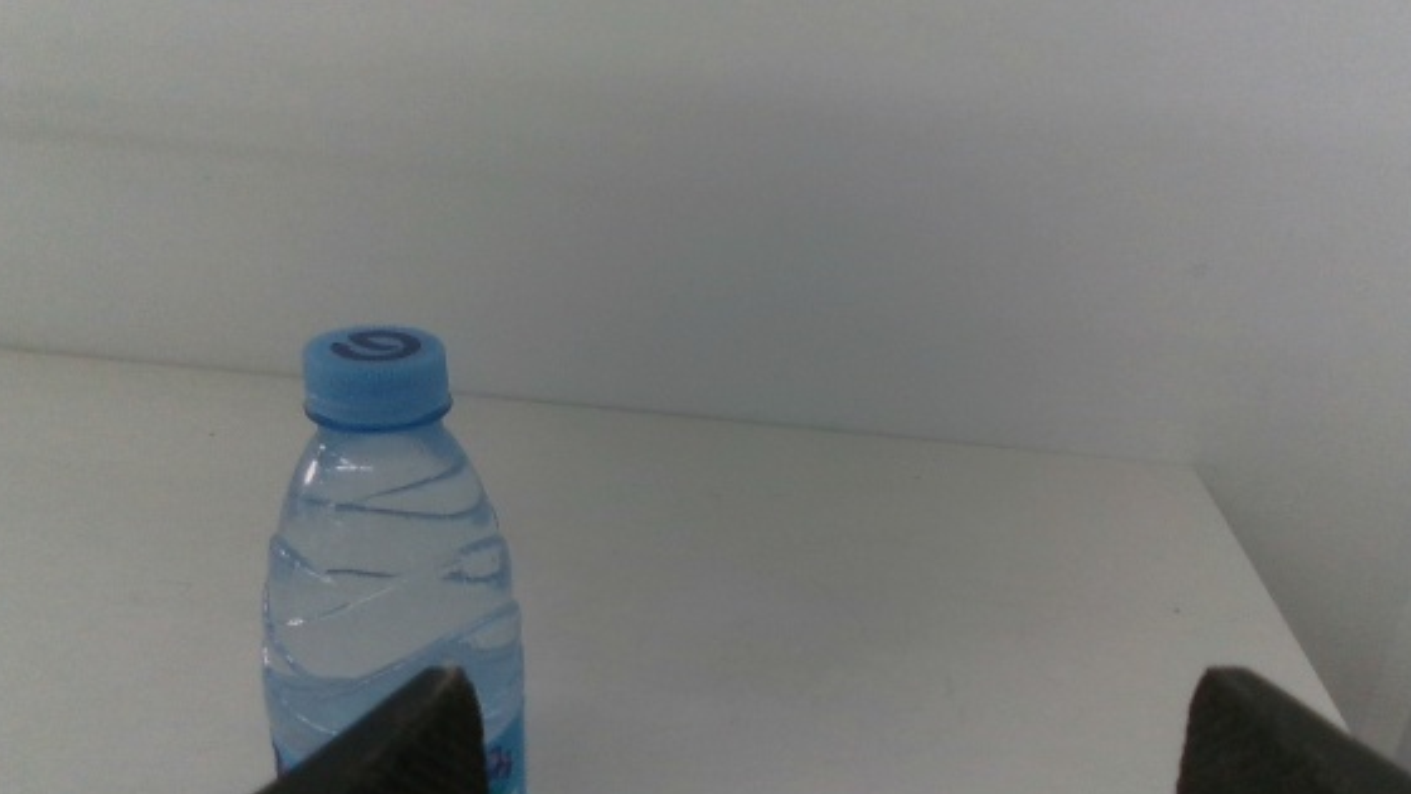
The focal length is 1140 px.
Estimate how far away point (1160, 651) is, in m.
0.479
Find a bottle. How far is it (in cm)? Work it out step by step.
Location: (389, 603)
Endpoints: (264, 617), (519, 611)
Apparent span = √((519 - 264)² + (617 - 611)²) = 255 px
Physical span ≈ 6.3 cm
Distance from the camera = focal length × physical span / apparent span = 1140 × 6.3 / 255 = 28.2 cm
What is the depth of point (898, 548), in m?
0.540
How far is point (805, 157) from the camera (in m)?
0.594
